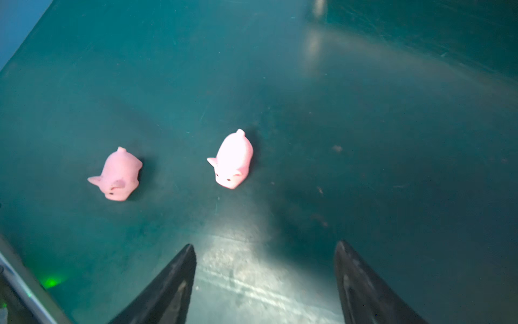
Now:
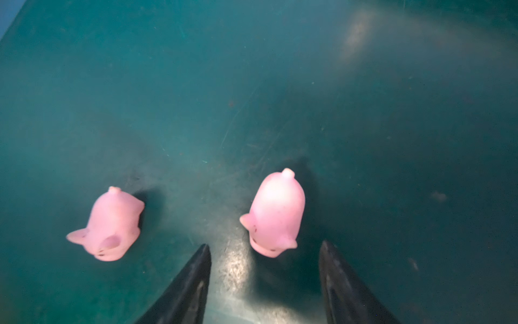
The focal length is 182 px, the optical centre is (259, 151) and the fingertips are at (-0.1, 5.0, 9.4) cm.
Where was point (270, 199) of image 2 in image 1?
[227, 148]
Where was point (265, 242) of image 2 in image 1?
[223, 175]
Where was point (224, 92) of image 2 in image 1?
[203, 84]
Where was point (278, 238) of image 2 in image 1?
[231, 170]
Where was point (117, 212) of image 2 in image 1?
[123, 163]
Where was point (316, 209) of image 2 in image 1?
[262, 160]
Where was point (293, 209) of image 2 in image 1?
[243, 154]
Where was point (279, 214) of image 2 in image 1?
[233, 157]
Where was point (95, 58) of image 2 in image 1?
[104, 58]
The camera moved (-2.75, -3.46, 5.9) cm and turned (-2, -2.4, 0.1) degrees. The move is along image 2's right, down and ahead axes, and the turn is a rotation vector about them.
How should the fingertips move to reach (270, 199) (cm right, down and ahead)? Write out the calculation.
Same point in image 1: (227, 148)
Lens distortion: small
Without the rotation = (227, 148) rotated by (2, 2.4, -0.1) degrees = (235, 142)
Shift in y = 142 - 199 = -57 px
Pixels from centre = 142 - 151 = -9 px
Depth = (focal length × move down - pixels from centre × move ahead) / shift = (182 × (-3.46) - (-9) × 5.9) / (-57) = (-629.72 - (-53.1)) / (-57) = -576.62 / (-57) = 10.1 cm
Right of the camera ≈ 0.6 cm
Down from the camera ≈ 2.5 cm
Offset = (right, down, depth) - fingertips = (0.6, 2.5, 10.1) - (-0.1, 5.0, 9.4) = (0.7, -2.5, 0.7) cm
Between the fingers? no
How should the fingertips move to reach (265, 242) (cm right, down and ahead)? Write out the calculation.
Same point in image 1: (223, 175)
Lens distortion: small
Without the rotation = (223, 175) rotated by (2, 2.4, -0.1) degrees = (231, 168)
Shift in y = 168 - 242 = -74 px
Pixels from centre = 168 - 151 = 17 px
Depth = (focal length × move down - pixels from centre × move ahead) / shift = (182 × (-3.46) - 17 × 5.9) / (-74) = (-629.72 - 100.3) / (-74) = -730.02 / (-74) = 9.9 cm
Right of the camera ≈ 0.3 cm
Down from the camera ≈ 4.6 cm
Offset = (right, down, depth) - fingertips = (0.3, 4.6, 9.9) - (-0.1, 5.0, 9.4) = (0.4, -0.4, 0.5) cm
Between the fingers? maybe
